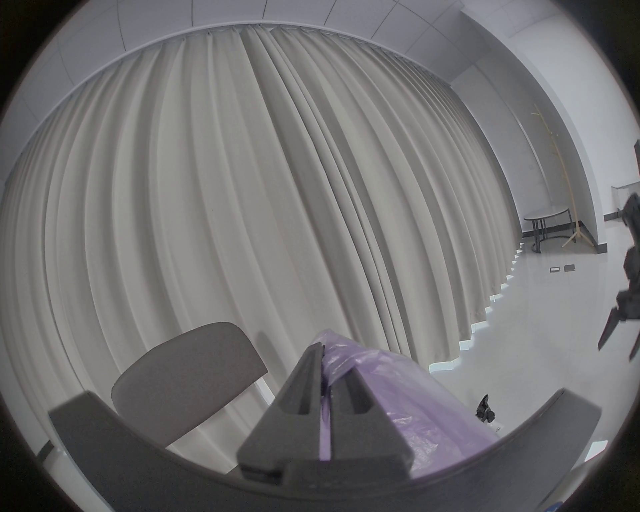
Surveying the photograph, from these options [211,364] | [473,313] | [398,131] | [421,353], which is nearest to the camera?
[211,364]

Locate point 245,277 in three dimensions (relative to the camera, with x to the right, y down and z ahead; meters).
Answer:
(-0.236, 0.067, 0.529)

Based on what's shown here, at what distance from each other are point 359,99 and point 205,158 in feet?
2.937

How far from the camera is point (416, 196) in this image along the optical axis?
29.94 inches

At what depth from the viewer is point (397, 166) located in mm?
770

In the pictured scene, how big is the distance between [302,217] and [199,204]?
394mm

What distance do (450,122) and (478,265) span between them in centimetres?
143.2

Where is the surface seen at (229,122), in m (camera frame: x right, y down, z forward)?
(-0.373, -0.559, 0.551)

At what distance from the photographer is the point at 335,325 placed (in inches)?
22.65

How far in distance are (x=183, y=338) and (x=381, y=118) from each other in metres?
1.245

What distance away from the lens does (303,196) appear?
66.6 centimetres

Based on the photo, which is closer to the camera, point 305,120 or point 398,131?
point 305,120

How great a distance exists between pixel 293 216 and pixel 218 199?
27.6cm

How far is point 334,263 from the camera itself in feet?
2.129

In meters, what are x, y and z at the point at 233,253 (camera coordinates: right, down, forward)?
(-0.285, -0.011, 0.538)

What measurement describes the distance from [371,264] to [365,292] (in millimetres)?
105

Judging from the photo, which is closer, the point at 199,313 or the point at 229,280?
the point at 199,313

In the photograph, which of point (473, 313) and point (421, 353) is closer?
point (421, 353)

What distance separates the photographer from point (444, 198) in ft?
2.995

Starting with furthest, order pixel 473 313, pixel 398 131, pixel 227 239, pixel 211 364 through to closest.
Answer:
pixel 473 313 > pixel 398 131 > pixel 227 239 > pixel 211 364

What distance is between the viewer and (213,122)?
51.6 centimetres

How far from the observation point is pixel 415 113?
941 millimetres

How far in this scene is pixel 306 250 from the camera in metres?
0.574
